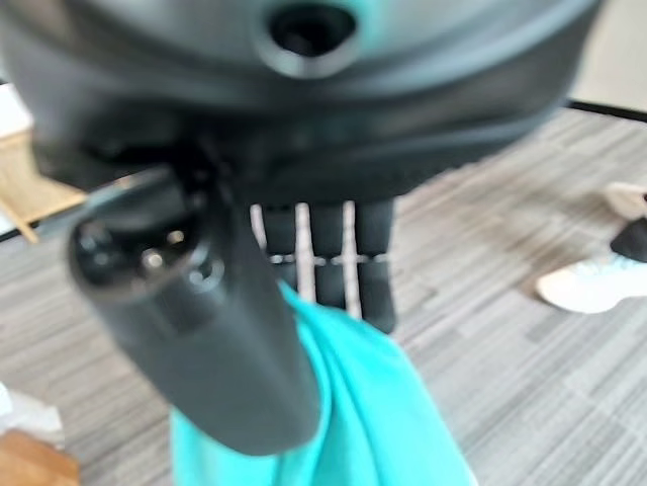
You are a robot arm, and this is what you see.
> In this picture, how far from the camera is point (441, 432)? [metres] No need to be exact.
0.11 m
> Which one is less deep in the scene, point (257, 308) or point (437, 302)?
point (257, 308)
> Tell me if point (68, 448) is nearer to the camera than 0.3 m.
no
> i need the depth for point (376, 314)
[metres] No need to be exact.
0.14 m
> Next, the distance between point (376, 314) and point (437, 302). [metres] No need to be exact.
0.74 m
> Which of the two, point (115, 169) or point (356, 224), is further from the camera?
point (356, 224)
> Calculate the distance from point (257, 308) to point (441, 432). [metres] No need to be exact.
0.08 m
